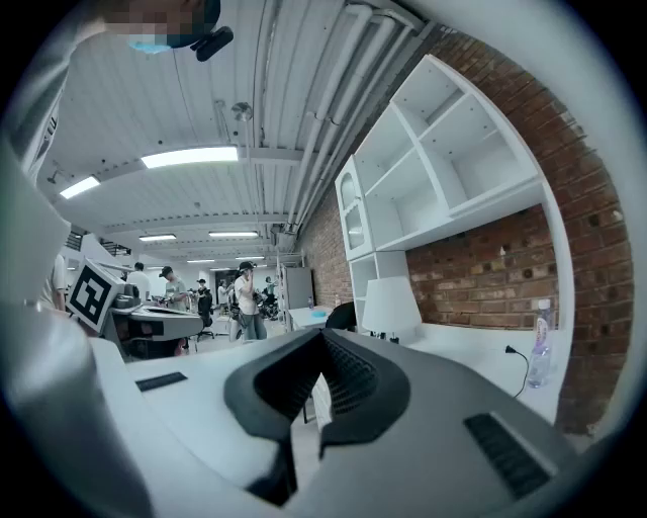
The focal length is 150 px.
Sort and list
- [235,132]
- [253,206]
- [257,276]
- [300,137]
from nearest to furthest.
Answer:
[235,132] → [300,137] → [253,206] → [257,276]

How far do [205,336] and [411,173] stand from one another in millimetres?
4755

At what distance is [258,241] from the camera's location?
403.0 centimetres

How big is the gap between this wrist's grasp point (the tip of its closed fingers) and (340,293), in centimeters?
187.3

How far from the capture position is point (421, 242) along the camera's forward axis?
2.190 feet

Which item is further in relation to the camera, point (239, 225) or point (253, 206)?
point (239, 225)

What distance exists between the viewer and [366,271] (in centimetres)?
102.1

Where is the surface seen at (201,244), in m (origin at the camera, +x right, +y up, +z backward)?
(-3.705, 0.375, -3.863)

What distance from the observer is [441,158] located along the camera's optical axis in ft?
1.491

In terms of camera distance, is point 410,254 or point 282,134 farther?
point 282,134

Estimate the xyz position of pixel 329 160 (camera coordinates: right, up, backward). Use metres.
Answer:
(0.047, 1.160, -1.664)

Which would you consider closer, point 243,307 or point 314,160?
point 314,160

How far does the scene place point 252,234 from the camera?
3387 millimetres

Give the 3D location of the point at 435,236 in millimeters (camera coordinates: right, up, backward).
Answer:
(468, 88, -568)

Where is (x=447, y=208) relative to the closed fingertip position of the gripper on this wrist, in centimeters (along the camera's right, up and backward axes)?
(38.1, 20.0, -27.8)

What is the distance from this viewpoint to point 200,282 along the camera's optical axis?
3.878 m

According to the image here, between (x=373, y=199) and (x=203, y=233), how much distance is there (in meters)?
4.472

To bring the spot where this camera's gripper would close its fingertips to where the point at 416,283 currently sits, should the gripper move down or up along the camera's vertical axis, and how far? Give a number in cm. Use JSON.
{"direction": "down", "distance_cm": 11.3}

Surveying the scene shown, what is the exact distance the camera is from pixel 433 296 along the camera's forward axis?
2.428ft

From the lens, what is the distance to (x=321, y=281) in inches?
101.64

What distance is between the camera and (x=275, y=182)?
7.767ft

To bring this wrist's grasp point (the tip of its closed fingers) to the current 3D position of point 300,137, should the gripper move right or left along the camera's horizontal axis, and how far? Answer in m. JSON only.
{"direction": "left", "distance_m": 0.294}

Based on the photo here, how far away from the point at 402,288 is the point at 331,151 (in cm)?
175.4

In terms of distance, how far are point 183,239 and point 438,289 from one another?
5.625m

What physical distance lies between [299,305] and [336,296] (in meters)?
1.042

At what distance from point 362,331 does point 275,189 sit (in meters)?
2.610

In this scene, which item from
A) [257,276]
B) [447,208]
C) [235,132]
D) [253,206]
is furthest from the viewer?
[257,276]
